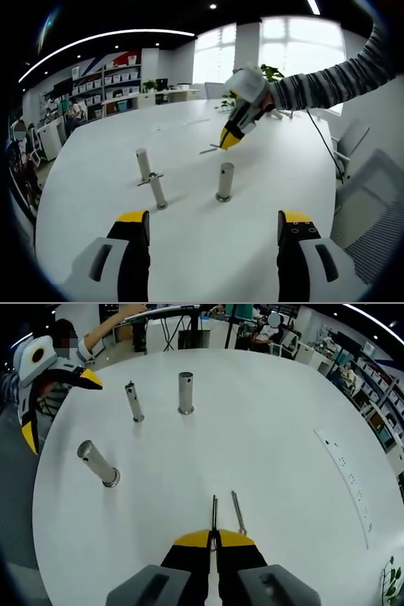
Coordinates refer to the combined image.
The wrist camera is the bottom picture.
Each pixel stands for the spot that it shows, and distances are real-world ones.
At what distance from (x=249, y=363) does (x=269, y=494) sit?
1.359 ft

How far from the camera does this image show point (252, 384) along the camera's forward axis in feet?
1.007

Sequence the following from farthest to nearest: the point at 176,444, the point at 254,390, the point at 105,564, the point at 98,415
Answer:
the point at 254,390 > the point at 98,415 > the point at 176,444 > the point at 105,564

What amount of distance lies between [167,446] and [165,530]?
0.107 metres

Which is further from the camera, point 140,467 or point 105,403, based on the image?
point 105,403

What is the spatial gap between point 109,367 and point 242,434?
18.54 inches

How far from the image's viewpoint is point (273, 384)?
326mm

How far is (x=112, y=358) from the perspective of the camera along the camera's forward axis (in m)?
2.343

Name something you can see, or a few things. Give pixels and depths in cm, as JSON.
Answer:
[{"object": "loose cotter pin", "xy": [214, 511], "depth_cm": 14.8}]

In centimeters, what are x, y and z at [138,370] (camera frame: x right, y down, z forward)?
(-16.7, -22.5, 32.3)

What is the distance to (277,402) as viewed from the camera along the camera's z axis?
27.8cm

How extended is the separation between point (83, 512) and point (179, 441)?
0.161 m

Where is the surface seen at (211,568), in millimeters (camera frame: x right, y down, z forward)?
(8, 112, 116)

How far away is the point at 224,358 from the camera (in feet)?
1.295

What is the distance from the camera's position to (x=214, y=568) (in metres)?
0.116

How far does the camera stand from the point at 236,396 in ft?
0.883

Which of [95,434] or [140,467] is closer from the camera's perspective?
[140,467]

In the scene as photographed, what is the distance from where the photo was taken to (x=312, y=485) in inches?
6.90
